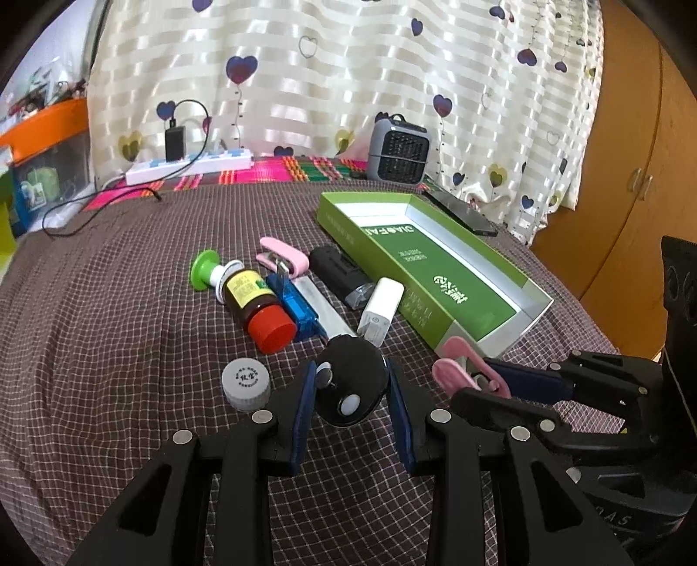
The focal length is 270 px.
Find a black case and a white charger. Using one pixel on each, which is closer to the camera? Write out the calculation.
Black case: pixel (340, 270), depth ≈ 21.7 cm
White charger: pixel (381, 311), depth ≈ 17.3 cm
Comparison: 17.3 < 21.7
Closer: white charger
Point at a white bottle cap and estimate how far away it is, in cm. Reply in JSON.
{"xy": [246, 383], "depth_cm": 13.0}
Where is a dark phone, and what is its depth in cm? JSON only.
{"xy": [462, 213], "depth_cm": 43.6}
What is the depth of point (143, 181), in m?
0.352
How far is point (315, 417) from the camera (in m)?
0.141
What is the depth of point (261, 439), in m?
0.069
